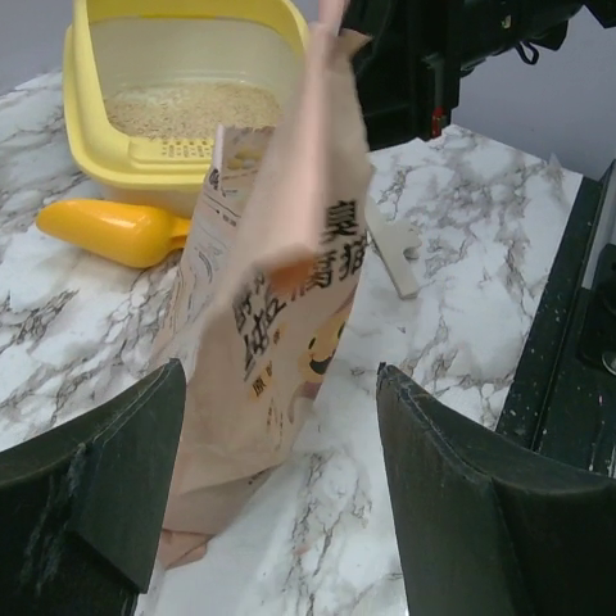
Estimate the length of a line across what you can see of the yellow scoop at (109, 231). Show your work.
Real span ≈ 5.0 cm
Edges: (102, 255), (119, 203)
Span in the image = sqrt((119 - 102)^2 + (255 - 203)^2) = 55 px
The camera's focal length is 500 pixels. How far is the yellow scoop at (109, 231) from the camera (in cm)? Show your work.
Distance from the camera = focal length * real span / span in the image = 500 * 5.0 / 55 = 45.5 cm
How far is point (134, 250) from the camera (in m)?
0.447
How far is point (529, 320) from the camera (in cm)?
50.5
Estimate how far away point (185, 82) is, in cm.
70.7
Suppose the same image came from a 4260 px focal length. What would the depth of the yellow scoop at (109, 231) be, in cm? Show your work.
Distance from the camera = focal length * real span / span in the image = 4260 * 5.0 / 55 = 387.3 cm
